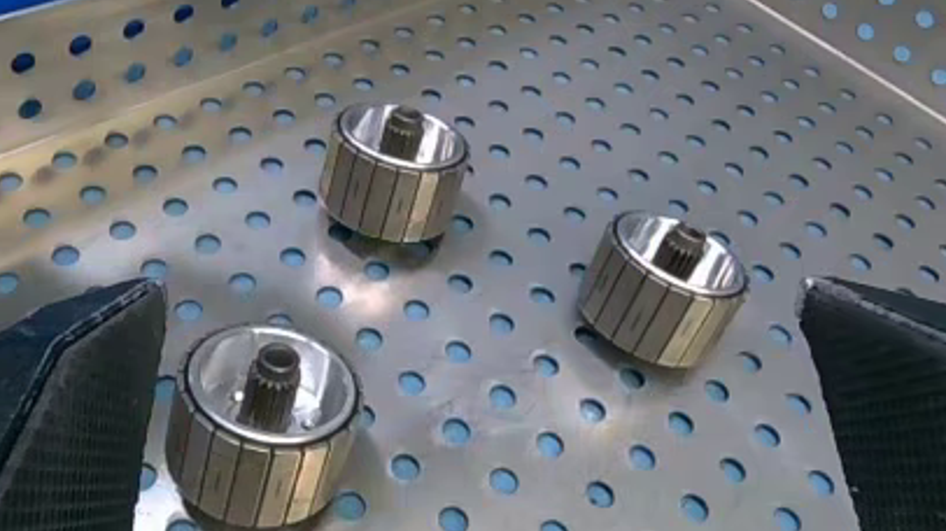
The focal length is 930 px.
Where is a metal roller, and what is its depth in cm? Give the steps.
Location: (665, 285)
Opposite edges: (593, 256), (726, 323)
Size in the image = sqrt((726 - 593)^2 + (323 - 256)^2) = 149 px
Actual size ≈ 3.3 cm
Depth = focal length * actual size / size in the image = 930 * 3.3 / 149 = 20.6 cm
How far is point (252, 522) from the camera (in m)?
0.175
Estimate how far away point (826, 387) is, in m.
0.096
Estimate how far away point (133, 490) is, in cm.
8.8
